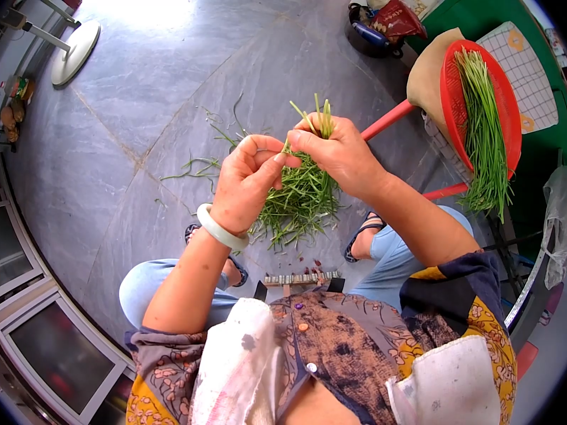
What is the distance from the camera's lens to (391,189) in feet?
0.749

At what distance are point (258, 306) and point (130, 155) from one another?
2.487 ft

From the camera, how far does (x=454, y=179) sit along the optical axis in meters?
0.739

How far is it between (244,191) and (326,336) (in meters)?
0.189

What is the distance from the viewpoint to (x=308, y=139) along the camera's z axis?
23.6cm

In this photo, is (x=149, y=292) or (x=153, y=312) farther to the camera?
(x=149, y=292)

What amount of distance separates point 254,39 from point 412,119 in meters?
0.659

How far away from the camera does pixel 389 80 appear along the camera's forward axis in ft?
2.094

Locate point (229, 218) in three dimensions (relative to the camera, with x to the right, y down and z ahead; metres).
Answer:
(-0.059, 0.007, 0.235)

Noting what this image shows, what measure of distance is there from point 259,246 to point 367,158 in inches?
22.11

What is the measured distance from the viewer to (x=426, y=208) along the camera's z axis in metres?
0.230

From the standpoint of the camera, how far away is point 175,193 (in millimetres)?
681

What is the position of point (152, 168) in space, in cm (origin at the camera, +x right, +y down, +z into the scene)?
(-46.0, -15.6, 66.1)

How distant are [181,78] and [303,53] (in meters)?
0.445

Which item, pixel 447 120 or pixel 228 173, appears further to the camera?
pixel 447 120

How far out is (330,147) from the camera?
0.226m

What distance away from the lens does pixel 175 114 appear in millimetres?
636

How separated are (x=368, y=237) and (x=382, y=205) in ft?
1.402

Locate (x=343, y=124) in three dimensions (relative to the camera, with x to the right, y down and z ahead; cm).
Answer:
(7.0, -10.0, 22.8)

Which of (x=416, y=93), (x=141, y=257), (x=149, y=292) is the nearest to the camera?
(x=149, y=292)

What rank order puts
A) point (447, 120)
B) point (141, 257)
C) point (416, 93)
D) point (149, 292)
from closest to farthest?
1. point (149, 292)
2. point (447, 120)
3. point (416, 93)
4. point (141, 257)

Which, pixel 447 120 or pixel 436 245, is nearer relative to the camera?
pixel 436 245

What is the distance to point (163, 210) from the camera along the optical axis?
684mm
